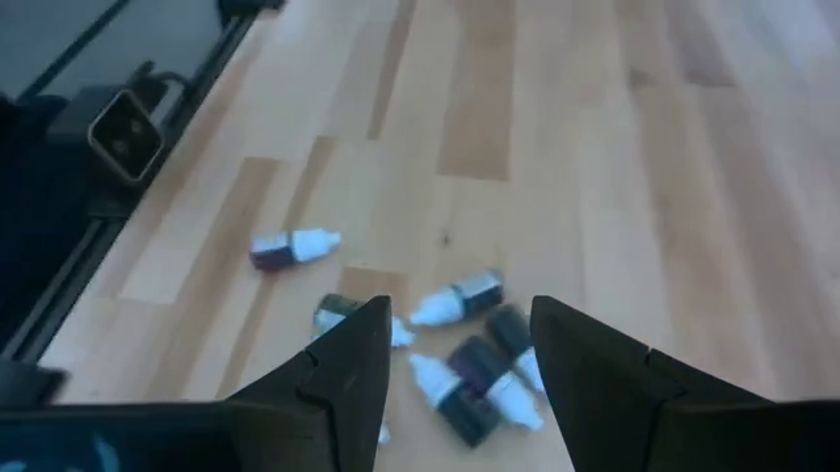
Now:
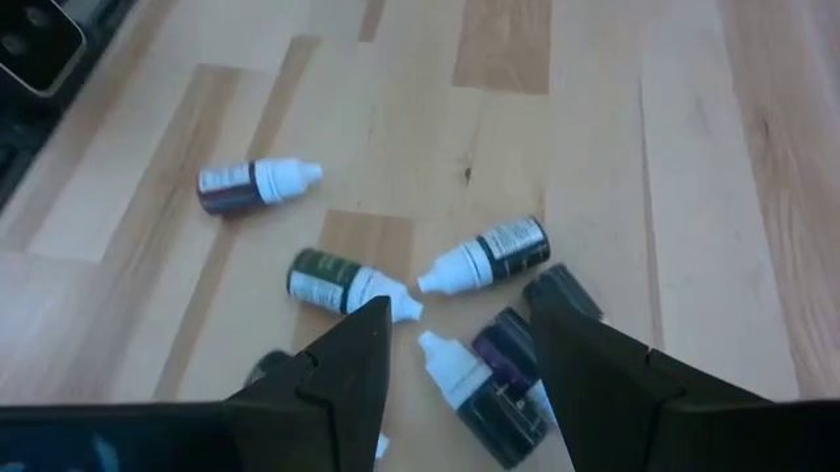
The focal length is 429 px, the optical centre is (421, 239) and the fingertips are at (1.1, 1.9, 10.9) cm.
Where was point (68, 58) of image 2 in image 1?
[154, 153]
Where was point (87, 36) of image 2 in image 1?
[165, 136]
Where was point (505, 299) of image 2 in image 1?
[472, 329]
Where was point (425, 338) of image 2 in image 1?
[415, 357]
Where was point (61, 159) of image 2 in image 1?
[142, 229]
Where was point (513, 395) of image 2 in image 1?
[475, 396]
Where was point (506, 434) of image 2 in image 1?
[471, 424]
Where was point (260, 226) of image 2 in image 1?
[293, 278]
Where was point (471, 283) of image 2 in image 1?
[448, 317]
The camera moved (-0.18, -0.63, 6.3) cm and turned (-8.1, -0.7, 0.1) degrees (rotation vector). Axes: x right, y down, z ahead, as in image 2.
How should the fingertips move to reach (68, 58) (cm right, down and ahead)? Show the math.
In image 1: (154, 153)
Lens distortion: small
Corrected for the turn = (154, 153) rotated by (8.1, 0.7, -0.1) degrees = (151, 89)
Disparity in x = 151 - 68 = 83 px
Pixels from centre = 151 - 421 = -270 px
Depth = (focal length × move right - pixels from centre × move ahead) / disparity = (429 × (-0.18) - (-270) × 6.3) / 83 = (-77.22 - (-1701)) / 83 = 1623.78 / 83 = 19.6 cm
Right of the camera ≈ -16.3 cm
Down from the camera ≈ -8.4 cm
From the fingertips = (right, down, depth) - fingertips = (-16.3, -8.4, 19.6) - (1.1, 1.9, 10.9) = (-17.4, -10.3, 8.7) cm
Between the fingers? no
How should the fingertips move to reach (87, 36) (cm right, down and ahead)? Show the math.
In image 1: (165, 136)
Lens distortion: small
Corrected for the turn = (165, 136) rotated by (8.1, 0.7, -0.1) degrees = (160, 71)
Disparity in x = 160 - 87 = 73 px
Pixels from centre = 160 - 421 = -261 px
Depth = (focal length × move right - pixels from centre × move ahead) / disparity = (429 × (-0.18) - (-261) × 6.3) / 73 = (-77.22 - (-1644.3)) / 73 = 1567.08 / 73 = 21.5 cm
Right of the camera ≈ -17.0 cm
Down from the camera ≈ -10.3 cm
From the fingertips = (right, down, depth) - fingertips = (-17.0, -10.3, 21.5) - (1.1, 1.9, 10.9) = (-18.1, -12.2, 10.6) cm
Between the fingers? no
